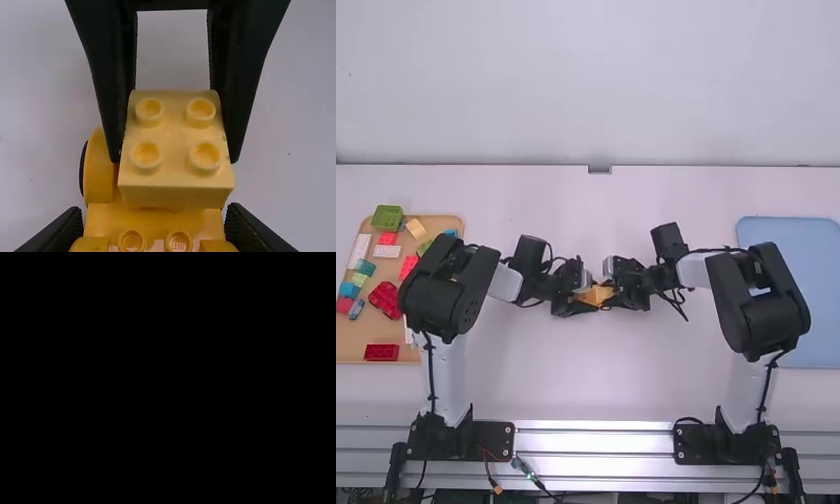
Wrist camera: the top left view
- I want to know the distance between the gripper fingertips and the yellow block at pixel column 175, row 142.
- 3.9 centimetres
